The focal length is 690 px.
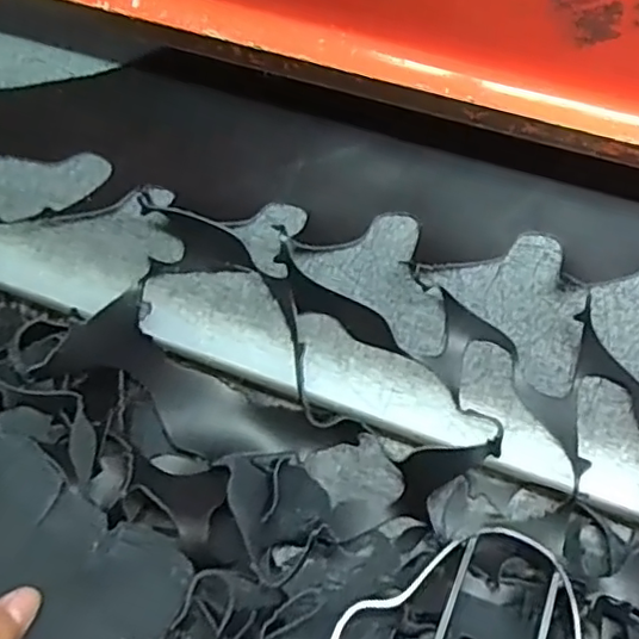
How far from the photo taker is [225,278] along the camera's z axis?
46.2cm

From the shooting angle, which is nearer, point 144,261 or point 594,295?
point 594,295

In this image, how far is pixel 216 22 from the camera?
0.444 m

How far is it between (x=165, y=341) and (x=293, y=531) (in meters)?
0.138

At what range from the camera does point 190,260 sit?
1.536 ft

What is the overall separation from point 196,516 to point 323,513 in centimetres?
7.2

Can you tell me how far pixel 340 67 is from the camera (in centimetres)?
41.9

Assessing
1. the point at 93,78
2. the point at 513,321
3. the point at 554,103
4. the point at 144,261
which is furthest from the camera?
the point at 93,78

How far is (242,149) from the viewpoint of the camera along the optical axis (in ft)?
1.586

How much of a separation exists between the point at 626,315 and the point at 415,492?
0.167 metres

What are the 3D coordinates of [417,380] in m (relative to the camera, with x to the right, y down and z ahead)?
(0.061, 0.035, 0.423)

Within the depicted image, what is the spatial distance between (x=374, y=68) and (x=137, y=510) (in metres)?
0.297

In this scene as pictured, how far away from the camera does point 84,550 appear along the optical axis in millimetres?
399

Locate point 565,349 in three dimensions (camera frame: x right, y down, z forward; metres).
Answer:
(0.150, 0.018, 0.413)

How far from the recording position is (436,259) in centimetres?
43.9

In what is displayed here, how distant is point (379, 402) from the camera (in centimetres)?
41.9

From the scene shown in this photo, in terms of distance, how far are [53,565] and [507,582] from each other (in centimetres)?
23.8

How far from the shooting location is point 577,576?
389 mm

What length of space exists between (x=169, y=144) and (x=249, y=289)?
0.123 metres

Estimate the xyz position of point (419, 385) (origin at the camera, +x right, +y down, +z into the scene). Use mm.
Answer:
(61, 38, 422)

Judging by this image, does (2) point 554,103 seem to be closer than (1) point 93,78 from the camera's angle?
Yes

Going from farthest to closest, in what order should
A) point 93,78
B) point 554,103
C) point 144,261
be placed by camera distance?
point 93,78, point 144,261, point 554,103

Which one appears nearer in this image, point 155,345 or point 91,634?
point 91,634
